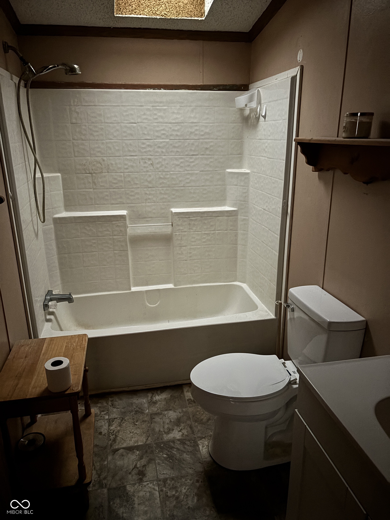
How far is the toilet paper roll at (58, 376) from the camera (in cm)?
155.7
